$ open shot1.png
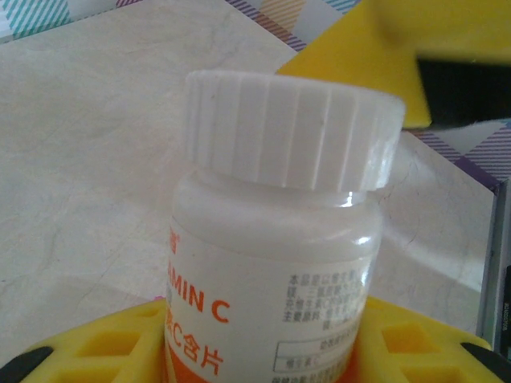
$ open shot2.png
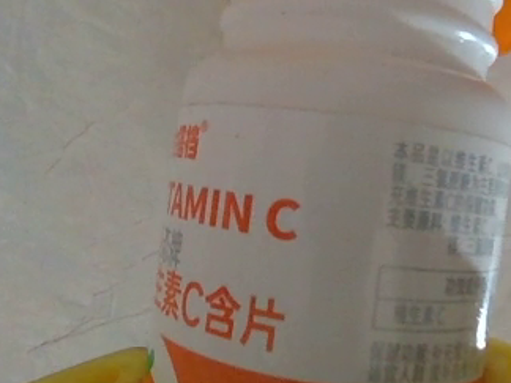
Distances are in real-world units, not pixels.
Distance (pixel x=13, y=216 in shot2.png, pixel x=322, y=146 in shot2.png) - 10.1 centimeters
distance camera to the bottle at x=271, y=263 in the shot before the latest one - 5.4 centimeters
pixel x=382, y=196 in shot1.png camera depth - 47.8 centimeters
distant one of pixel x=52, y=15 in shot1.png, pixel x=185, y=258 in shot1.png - Pixel x=52, y=15 in shot1.png
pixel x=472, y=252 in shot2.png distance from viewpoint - 7.3 centimeters
